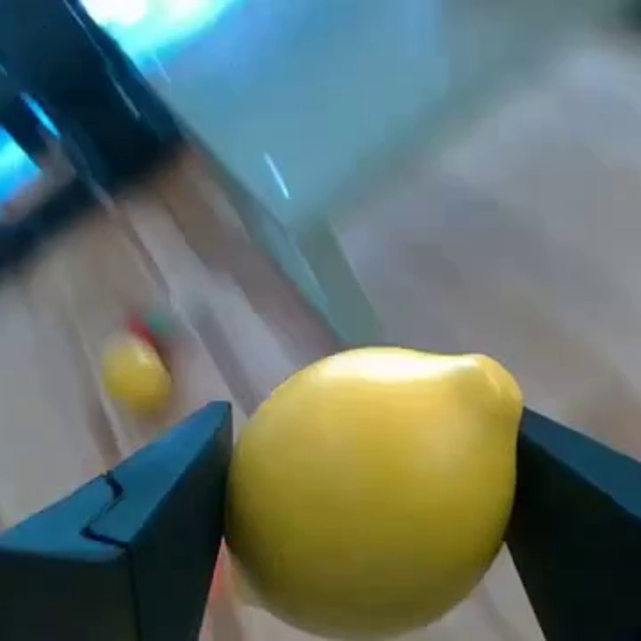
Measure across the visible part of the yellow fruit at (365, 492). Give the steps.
Actual size ≈ 4.1 cm
Edges: (230, 481), (509, 504)
Apparent size = √((509 − 230)² + (504 − 481)²) = 280 px
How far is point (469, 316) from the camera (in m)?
0.346
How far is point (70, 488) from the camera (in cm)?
39.5
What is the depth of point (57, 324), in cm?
50.9
